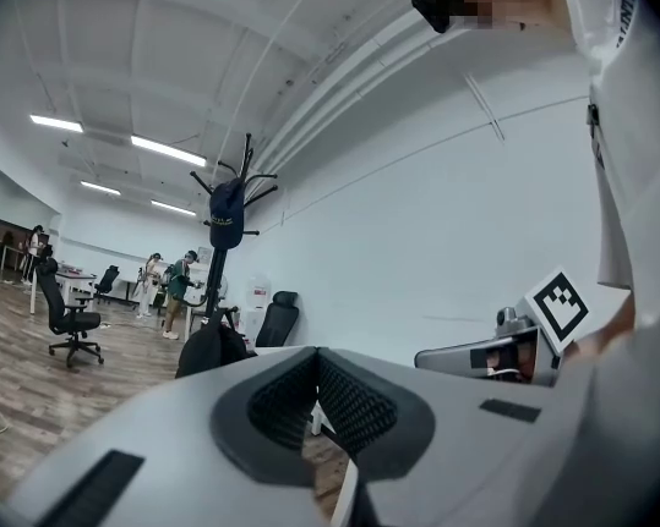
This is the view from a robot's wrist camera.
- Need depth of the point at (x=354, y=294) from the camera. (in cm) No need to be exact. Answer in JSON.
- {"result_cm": 136}
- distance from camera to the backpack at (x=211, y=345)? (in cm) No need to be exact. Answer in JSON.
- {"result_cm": 48}
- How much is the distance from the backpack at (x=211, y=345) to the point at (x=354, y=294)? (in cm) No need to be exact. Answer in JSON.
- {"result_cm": 103}
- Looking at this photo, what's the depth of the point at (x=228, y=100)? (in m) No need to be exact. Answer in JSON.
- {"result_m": 1.89}
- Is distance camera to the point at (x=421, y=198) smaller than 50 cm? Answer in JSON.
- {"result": false}
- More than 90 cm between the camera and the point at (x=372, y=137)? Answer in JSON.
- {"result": true}
